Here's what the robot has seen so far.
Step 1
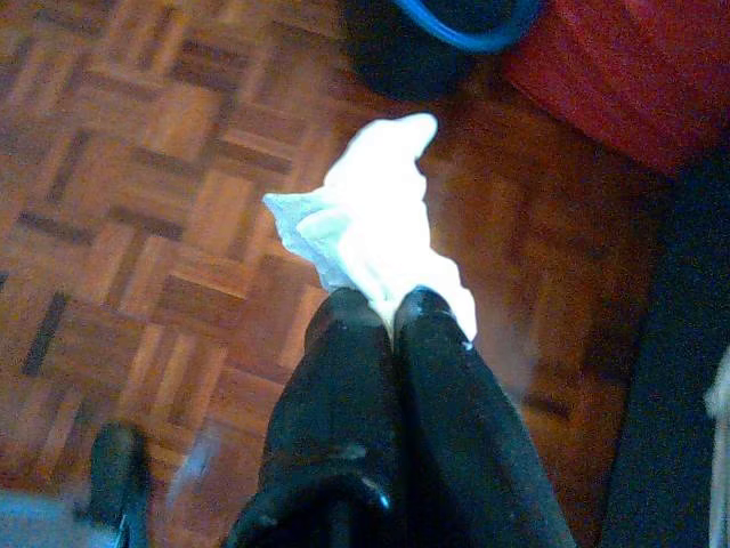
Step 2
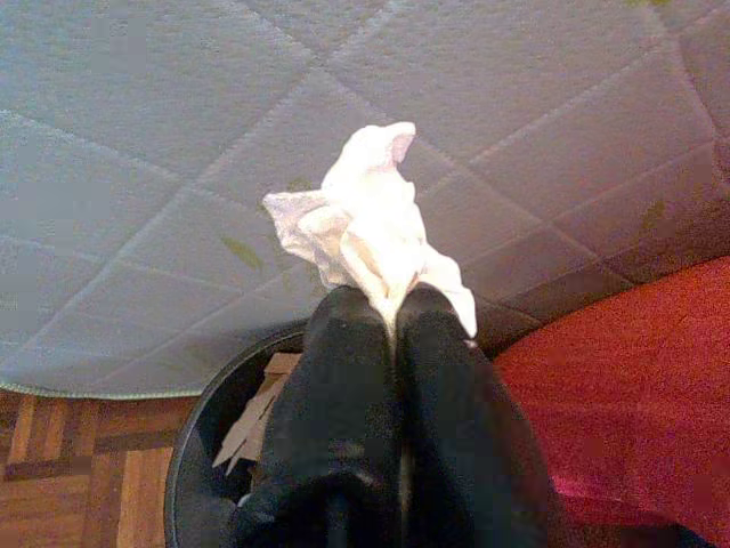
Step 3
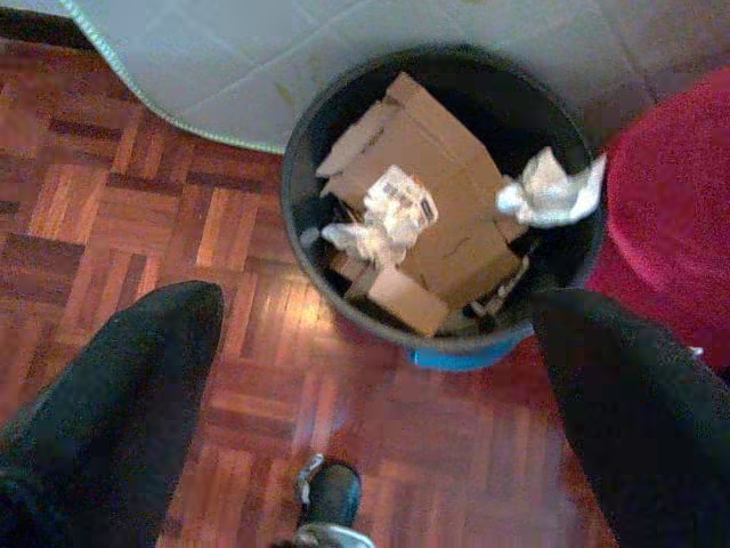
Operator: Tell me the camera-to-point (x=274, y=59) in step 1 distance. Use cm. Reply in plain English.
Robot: I'd say 73.4 cm.
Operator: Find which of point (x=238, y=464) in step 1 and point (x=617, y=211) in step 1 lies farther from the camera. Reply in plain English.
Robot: point (x=617, y=211) in step 1
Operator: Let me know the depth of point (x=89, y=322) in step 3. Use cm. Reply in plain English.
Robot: Somewhere near 67.7 cm.
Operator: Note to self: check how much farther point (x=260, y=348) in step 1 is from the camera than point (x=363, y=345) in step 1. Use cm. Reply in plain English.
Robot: 58.6 cm farther.
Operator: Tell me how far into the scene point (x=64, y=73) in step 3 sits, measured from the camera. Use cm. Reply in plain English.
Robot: It's 77.3 cm away.
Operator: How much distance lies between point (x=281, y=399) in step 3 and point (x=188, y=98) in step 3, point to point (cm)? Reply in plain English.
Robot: My estimate is 46.3 cm.
